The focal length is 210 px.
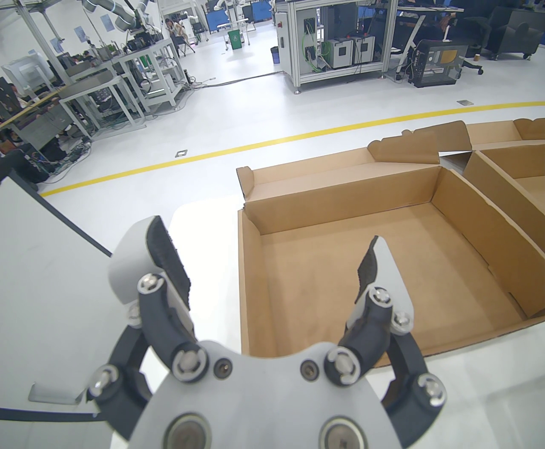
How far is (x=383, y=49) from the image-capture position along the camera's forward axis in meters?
2.319

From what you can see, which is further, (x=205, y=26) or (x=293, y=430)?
(x=205, y=26)

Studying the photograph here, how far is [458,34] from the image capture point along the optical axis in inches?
78.31

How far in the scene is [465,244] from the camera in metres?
0.270

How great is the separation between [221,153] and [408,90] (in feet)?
7.474

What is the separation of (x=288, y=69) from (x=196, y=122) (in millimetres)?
1405

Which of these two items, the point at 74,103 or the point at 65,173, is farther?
the point at 74,103

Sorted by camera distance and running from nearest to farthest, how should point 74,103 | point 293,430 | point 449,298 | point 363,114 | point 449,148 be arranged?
point 293,430, point 449,298, point 449,148, point 363,114, point 74,103

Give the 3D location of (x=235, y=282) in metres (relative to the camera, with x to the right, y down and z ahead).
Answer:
(-0.045, 0.085, 0.310)

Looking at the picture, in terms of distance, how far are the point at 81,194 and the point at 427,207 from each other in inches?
111.03

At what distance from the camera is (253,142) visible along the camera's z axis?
79.88 inches

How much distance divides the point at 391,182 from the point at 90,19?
255.77 inches

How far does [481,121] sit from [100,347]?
2.885 m

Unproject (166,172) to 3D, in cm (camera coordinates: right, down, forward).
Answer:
(-97.1, -53.7, 197.4)

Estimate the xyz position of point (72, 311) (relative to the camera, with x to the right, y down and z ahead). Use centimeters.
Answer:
(-41.7, 18.2, 41.2)

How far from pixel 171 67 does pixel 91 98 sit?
1381mm

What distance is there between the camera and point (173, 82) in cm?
309.9

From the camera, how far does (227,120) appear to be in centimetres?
248.8

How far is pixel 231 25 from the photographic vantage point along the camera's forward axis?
5.242 meters

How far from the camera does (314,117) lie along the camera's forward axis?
2.141 m

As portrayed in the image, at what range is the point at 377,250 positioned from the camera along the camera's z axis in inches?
4.09

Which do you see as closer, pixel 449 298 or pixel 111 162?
pixel 449 298

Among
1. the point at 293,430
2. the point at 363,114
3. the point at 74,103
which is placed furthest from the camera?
the point at 74,103
